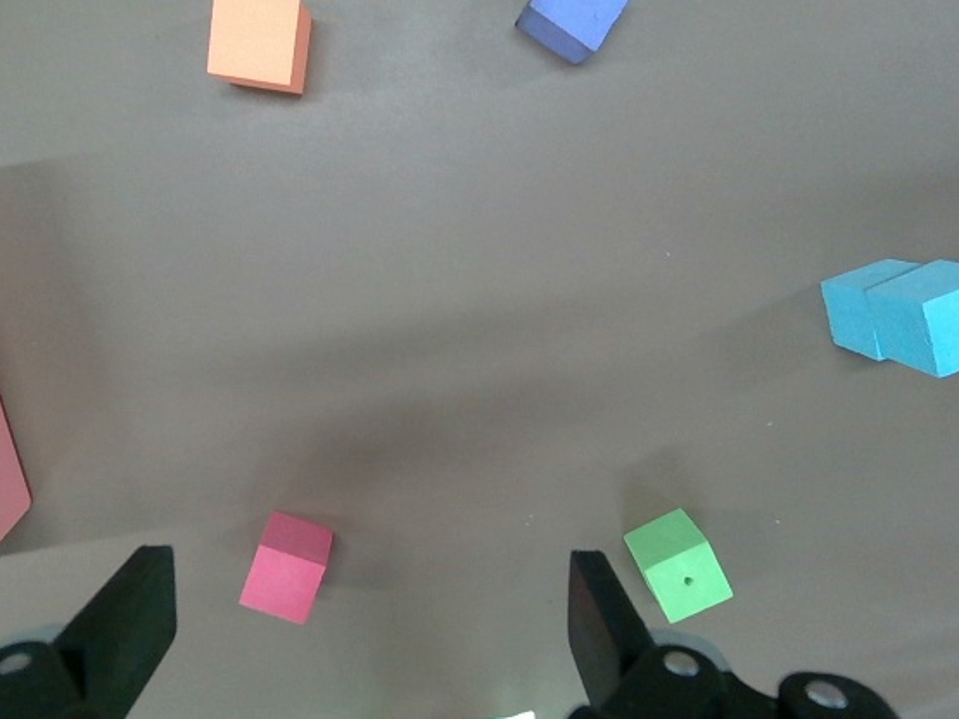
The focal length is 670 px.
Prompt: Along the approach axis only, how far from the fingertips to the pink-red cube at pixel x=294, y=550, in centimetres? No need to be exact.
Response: roughly 38 centimetres

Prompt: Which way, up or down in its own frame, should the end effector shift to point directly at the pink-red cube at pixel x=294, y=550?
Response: down

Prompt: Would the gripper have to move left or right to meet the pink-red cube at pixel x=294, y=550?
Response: left

